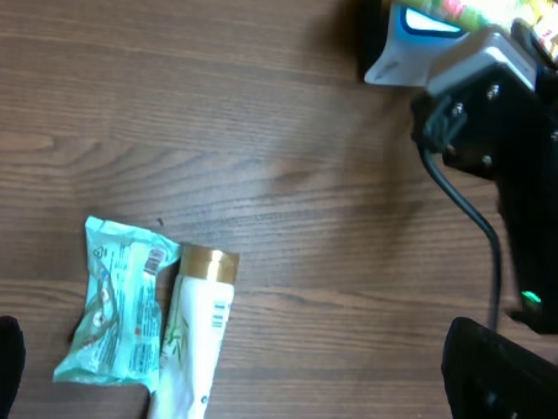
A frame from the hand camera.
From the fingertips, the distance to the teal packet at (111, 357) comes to 242 mm.
